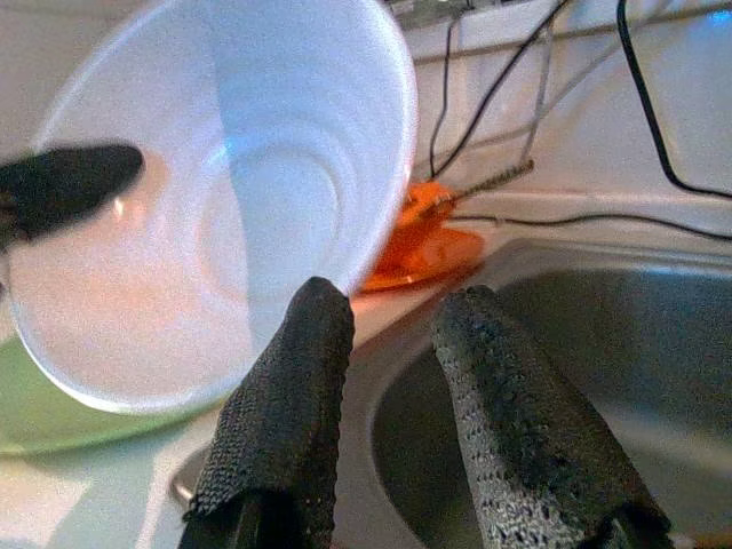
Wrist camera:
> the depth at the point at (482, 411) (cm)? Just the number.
7
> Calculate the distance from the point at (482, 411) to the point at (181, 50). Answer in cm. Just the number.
18
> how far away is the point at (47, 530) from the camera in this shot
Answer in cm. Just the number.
19
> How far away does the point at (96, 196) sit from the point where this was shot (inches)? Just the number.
7
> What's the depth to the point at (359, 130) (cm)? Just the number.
16
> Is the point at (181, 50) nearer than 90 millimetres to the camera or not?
nope
